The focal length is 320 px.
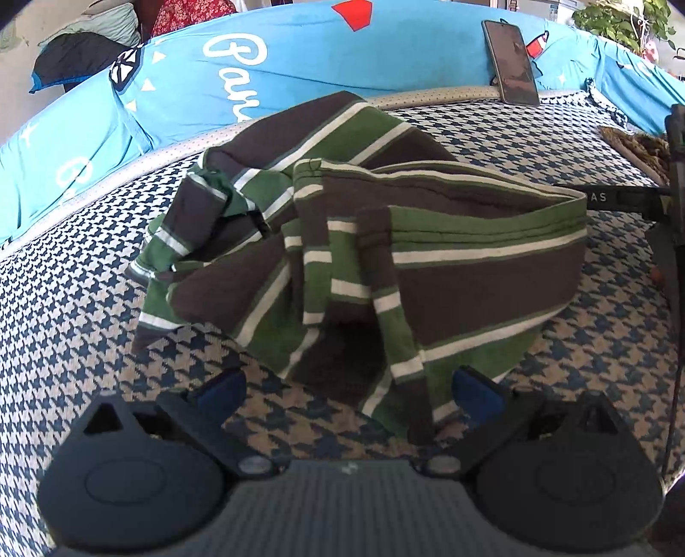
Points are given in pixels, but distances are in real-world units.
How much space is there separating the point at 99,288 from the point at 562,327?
0.36m

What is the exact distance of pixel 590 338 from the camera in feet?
0.52

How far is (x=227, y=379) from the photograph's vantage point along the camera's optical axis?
0.379 feet

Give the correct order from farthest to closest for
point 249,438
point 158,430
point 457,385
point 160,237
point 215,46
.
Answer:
point 215,46 → point 160,237 → point 249,438 → point 457,385 → point 158,430

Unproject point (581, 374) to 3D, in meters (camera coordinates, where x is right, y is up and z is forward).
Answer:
(0.135, -0.046, 0.146)

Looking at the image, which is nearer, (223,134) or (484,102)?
(223,134)

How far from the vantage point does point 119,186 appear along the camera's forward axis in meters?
0.33

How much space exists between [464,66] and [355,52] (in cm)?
18.0

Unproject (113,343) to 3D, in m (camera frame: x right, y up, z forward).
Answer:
(-0.179, -0.037, 0.191)

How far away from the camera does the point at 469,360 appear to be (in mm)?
149

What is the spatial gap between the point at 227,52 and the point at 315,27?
121 mm

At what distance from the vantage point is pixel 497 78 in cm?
38.1

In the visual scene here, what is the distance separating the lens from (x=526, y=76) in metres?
0.37

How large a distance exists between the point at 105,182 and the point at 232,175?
0.947 feet

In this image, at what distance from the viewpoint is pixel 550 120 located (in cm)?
35.1

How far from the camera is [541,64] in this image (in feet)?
1.29

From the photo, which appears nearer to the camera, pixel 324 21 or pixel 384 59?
pixel 324 21
